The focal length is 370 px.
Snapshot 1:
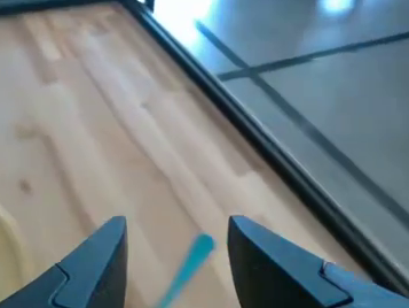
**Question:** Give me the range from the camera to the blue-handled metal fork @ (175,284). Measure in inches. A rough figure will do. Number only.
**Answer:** 13

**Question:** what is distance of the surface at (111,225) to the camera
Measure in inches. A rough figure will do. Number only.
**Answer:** 4

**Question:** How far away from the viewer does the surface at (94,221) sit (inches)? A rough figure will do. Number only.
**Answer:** 15

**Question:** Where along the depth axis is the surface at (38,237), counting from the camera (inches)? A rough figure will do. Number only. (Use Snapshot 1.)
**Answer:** 13

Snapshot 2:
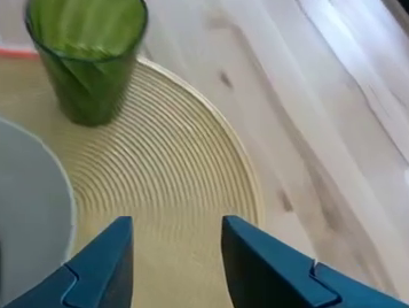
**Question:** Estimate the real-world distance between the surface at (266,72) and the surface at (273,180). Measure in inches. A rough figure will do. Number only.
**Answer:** 5

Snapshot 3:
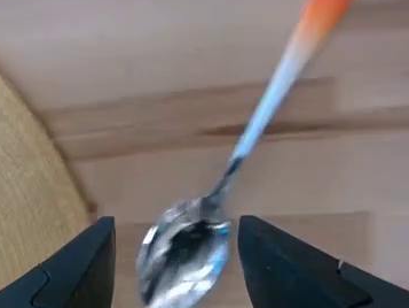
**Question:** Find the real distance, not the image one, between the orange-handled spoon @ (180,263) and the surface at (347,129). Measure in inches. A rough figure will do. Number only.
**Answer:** 4

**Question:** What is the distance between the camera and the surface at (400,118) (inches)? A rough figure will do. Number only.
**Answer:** 7

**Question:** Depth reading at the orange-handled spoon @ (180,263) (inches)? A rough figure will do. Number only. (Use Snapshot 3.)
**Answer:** 7

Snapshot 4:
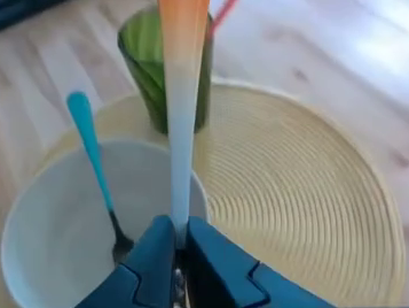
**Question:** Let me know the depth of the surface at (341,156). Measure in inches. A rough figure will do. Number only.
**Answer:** 15

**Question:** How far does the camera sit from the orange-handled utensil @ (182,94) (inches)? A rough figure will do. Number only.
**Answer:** 4

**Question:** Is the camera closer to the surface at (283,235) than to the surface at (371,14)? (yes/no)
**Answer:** yes

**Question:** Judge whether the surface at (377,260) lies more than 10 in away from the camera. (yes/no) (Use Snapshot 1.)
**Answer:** yes

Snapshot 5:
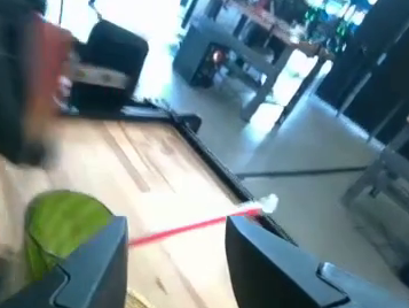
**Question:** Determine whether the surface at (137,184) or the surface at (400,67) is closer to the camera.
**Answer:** surface at (137,184)

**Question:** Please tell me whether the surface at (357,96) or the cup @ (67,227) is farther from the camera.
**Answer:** surface at (357,96)

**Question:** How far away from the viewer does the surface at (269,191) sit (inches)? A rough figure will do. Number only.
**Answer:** 108

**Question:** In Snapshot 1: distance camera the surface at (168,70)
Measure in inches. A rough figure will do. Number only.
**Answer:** 23

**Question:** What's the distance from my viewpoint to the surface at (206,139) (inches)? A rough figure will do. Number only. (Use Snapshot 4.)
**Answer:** 16

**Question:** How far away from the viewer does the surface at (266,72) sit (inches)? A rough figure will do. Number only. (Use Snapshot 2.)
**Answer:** 17

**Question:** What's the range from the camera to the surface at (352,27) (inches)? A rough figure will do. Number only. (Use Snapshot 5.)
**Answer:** 185

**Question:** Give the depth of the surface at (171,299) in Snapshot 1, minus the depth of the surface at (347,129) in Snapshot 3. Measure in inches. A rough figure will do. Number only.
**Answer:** 6

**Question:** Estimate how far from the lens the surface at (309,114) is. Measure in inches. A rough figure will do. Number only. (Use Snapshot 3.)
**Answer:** 7

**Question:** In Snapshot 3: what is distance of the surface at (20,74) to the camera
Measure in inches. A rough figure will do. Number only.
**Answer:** 7

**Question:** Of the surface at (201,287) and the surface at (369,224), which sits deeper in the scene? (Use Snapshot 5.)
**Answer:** surface at (369,224)

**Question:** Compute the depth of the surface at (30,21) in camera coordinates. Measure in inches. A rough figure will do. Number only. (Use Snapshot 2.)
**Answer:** 10

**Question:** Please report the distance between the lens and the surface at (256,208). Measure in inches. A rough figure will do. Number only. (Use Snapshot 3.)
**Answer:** 7

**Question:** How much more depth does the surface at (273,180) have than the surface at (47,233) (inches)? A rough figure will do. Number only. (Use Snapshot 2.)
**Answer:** 3

